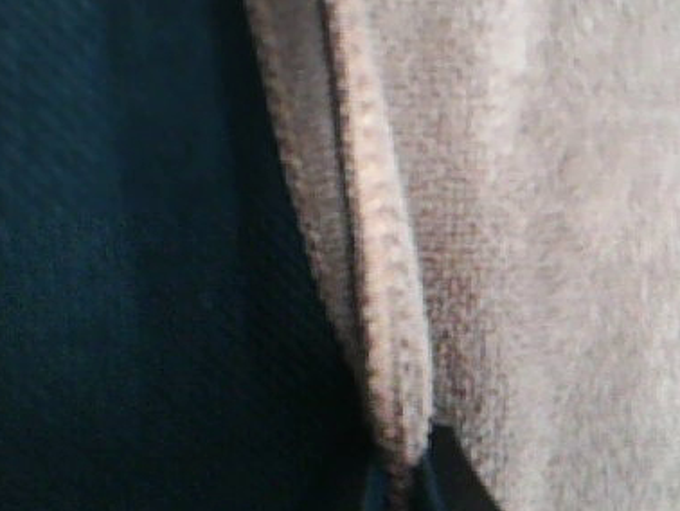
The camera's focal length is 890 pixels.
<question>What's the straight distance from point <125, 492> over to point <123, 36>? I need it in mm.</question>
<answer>52mm.</answer>
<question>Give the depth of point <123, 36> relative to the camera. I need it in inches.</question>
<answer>4.0in.</answer>
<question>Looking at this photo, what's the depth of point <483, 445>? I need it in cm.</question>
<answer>11.9cm.</answer>
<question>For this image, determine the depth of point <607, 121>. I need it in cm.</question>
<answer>12.6cm.</answer>
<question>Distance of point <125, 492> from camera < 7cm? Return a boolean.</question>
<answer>False</answer>
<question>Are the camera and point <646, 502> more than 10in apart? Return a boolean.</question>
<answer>False</answer>
